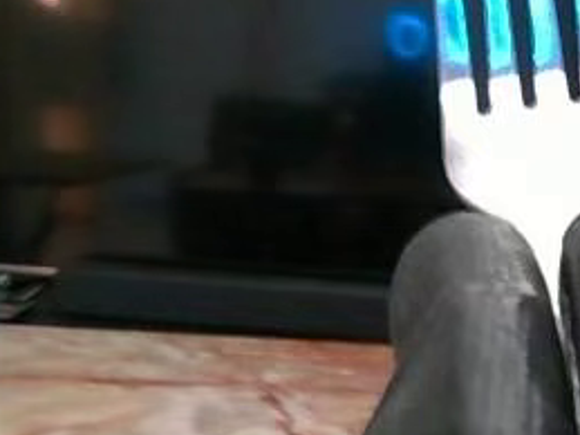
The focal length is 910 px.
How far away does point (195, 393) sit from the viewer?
0.744 metres

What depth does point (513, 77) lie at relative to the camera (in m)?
0.117

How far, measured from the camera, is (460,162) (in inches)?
4.48

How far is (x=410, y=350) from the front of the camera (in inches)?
2.87

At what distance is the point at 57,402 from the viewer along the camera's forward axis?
72.8 cm

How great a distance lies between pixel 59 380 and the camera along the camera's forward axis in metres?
0.784

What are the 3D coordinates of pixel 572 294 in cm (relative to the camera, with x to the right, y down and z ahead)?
(2.6, 0.7, 7.9)

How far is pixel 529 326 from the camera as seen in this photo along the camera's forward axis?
0.235 feet

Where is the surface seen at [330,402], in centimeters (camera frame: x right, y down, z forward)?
(3.3, 15.2, 72.8)

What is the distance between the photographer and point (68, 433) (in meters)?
0.661

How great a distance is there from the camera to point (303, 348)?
870 millimetres
